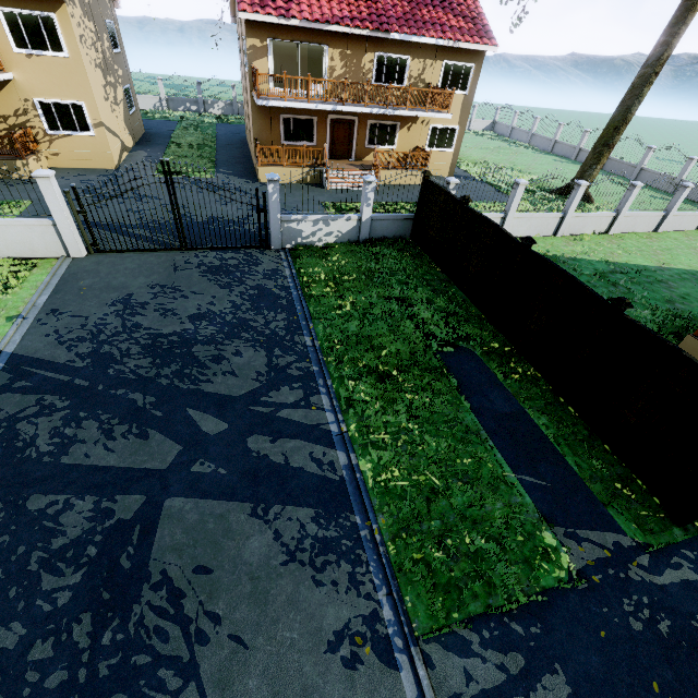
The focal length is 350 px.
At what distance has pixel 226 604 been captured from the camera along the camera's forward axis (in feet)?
15.5

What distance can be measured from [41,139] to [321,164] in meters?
13.5

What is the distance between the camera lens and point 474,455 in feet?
22.1

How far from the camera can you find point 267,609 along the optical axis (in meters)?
4.74

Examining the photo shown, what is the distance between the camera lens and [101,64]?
18.0 metres

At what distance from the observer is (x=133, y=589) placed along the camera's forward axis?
15.6 ft

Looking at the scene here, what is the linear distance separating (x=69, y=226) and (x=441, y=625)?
13.7 m

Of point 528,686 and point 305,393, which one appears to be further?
point 305,393

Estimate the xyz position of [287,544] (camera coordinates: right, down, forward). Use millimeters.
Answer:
(-949, 3015, 5375)

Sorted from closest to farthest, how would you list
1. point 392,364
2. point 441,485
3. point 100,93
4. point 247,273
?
point 441,485
point 392,364
point 247,273
point 100,93

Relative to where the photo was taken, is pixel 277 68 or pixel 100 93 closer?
pixel 100 93

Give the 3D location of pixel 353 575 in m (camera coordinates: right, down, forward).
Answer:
(0.07, 3.34, 5.16)

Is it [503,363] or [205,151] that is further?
[205,151]

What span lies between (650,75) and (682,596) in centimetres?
2388

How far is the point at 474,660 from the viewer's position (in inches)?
177

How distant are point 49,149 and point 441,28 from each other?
821 inches

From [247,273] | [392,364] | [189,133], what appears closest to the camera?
[392,364]

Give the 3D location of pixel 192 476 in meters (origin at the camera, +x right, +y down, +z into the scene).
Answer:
(-2.72, 2.21, 6.06)

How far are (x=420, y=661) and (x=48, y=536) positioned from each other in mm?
5544

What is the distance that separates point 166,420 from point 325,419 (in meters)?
3.13

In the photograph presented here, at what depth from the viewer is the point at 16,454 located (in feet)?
19.9

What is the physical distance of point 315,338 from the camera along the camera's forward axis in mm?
9164

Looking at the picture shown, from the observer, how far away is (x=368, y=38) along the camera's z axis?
58.3 feet
